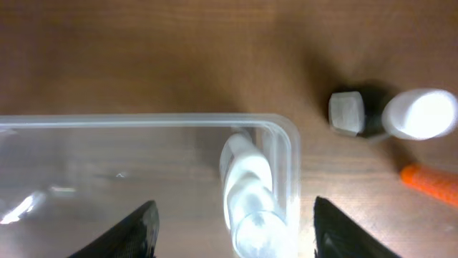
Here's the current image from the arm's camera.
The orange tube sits 24.4 cm from the gripper's fingertips.
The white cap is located 13.9 cm from the end effector's fingertips.
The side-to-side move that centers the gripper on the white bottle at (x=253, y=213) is 1.4 cm to the right.
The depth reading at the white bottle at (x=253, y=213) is 12.0 cm.
